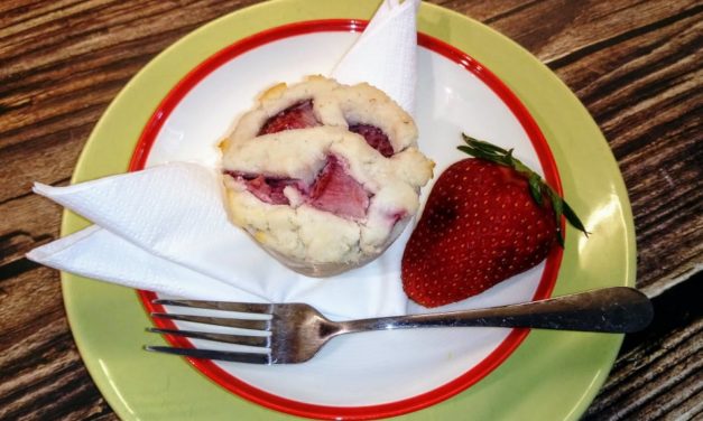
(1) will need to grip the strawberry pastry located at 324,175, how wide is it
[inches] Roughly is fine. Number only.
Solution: 3
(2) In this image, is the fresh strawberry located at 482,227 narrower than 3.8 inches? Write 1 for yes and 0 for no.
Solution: 1
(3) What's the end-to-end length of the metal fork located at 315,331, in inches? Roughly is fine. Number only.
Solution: 7
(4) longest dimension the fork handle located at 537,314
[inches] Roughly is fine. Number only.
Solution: 4
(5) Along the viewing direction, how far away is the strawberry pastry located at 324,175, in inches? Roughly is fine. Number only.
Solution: 11
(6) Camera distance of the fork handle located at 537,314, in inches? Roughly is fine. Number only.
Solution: 11
